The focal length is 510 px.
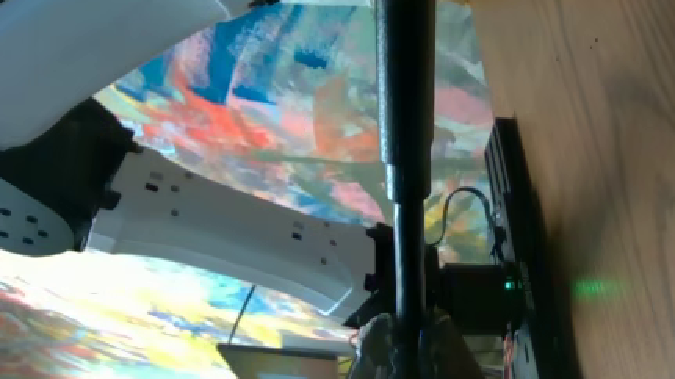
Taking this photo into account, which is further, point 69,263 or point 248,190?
point 69,263

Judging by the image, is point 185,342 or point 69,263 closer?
point 69,263

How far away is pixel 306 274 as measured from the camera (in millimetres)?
381

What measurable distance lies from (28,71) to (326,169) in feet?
3.155

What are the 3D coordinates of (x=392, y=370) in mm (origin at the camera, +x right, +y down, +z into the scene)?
(8, 26, 74)

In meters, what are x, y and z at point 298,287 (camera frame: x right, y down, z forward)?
(-0.028, 0.072, 0.388)

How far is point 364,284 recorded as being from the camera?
0.391 m

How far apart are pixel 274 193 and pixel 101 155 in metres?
0.957

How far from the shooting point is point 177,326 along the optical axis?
202.7 cm

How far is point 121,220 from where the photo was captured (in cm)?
33.7

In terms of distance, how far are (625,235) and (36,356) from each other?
8.747 ft

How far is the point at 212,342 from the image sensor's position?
2.107 meters

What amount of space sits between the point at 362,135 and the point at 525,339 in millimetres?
754

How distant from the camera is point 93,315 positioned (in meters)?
2.018

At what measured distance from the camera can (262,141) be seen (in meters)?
1.159

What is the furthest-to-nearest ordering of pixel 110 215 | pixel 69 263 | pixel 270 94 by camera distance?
pixel 69 263 > pixel 270 94 > pixel 110 215

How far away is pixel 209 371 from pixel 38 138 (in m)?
2.262

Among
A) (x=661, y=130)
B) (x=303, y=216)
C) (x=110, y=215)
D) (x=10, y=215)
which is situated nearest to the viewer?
(x=661, y=130)

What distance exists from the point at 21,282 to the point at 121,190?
180.3 cm

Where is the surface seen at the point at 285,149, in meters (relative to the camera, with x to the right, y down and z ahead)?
(-0.113, -0.091, 1.170)

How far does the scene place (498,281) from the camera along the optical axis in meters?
0.425

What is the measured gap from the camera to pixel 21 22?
0.772ft

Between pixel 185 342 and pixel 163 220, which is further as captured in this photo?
pixel 185 342
